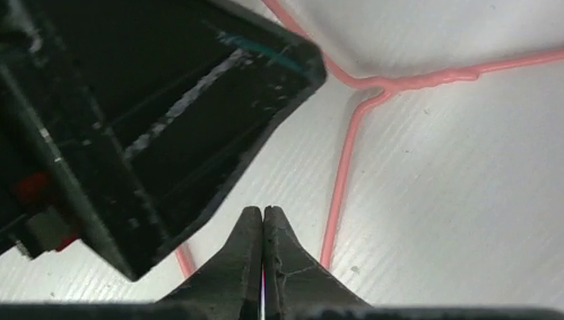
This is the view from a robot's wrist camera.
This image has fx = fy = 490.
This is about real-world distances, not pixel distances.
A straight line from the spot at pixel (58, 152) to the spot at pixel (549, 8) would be seven inches long.
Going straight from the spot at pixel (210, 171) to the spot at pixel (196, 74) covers one inch.
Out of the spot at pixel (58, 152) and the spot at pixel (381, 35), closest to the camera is the spot at pixel (58, 152).
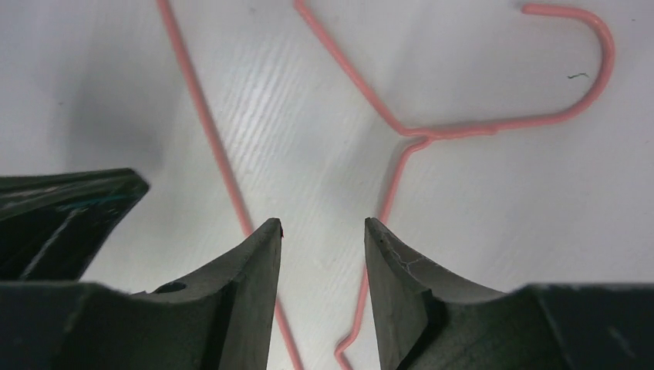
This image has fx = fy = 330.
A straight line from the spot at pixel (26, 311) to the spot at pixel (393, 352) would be three inches long.
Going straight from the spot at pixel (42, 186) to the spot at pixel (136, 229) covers three inches.
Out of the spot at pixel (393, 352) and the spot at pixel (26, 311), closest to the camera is the spot at pixel (26, 311).
